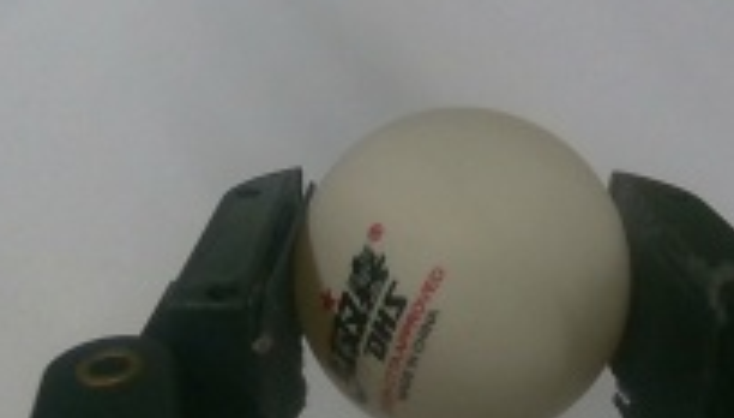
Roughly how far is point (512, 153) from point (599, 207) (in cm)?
1.2

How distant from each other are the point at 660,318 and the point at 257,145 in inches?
8.92

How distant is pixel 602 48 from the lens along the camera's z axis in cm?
33.2

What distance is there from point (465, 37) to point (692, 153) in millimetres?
105

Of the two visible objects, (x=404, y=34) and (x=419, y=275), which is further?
(x=404, y=34)

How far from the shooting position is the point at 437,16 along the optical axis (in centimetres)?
32.6

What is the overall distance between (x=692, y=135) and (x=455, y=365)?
0.906ft

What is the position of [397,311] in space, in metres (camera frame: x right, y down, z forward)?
(0.003, 0.011, 0.082)

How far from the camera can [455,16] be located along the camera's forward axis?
0.327 metres

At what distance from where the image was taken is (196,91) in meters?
0.300

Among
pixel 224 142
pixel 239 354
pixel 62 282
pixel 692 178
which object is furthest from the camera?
pixel 692 178

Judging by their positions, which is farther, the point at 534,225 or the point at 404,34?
the point at 404,34

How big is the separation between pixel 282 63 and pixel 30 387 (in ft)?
0.486

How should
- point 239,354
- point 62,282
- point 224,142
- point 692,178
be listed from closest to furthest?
point 239,354
point 62,282
point 224,142
point 692,178

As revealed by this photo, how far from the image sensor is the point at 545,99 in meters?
0.319

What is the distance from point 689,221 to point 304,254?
0.144ft

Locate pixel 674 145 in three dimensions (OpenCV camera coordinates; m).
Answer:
(0.127, -0.026, 0.320)

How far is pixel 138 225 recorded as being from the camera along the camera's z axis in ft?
0.916

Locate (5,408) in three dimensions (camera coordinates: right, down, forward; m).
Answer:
(-0.116, 0.064, 0.252)

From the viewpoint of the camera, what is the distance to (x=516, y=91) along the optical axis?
319mm

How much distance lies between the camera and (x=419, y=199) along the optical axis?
0.275ft

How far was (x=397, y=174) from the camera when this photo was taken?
86 mm

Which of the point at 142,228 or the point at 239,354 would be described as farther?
the point at 142,228
